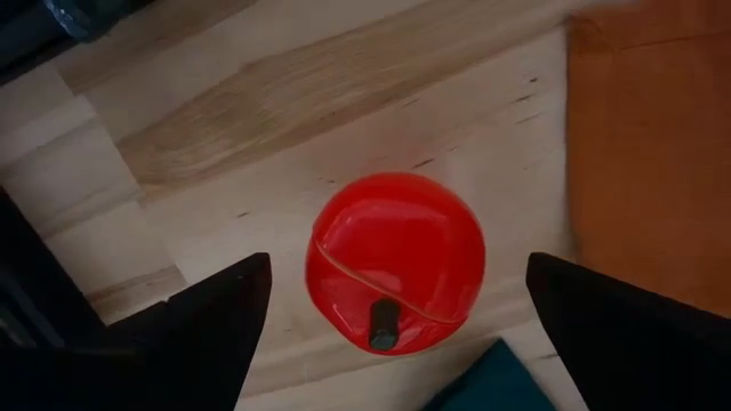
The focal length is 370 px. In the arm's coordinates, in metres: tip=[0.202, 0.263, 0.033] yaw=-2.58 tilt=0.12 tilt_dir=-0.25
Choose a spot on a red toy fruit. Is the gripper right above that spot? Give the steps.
Red toy fruit: at (396, 250)
Spot straight below the gripper: (402, 273)
Gap right in the picture: about -0.002 m
Gap up in the picture: about 0.010 m
Picture right, in the arm's axes = (cos(yaw), sin(yaw)) = (cos(-2.58), sin(-2.58)) = (-0.846, -0.533)
Picture up, in the arm's axes = (-sin(yaw), cos(yaw)) = (0.533, -0.846)
Move = gap right * picture right + gap up * picture up = -0.002 * (-0.846, -0.533) + 0.010 * (0.533, -0.846) = (0.007, -0.007) m
New position = tip + move = (0.202, 0.263) + (0.007, -0.007) = (0.209, 0.256) m
Distance to move = sqrt(0.007^2 + (-0.007)^2) = 0.010 m
Lined up (within 0.02 m)? 0.010 < 0.02, so yes
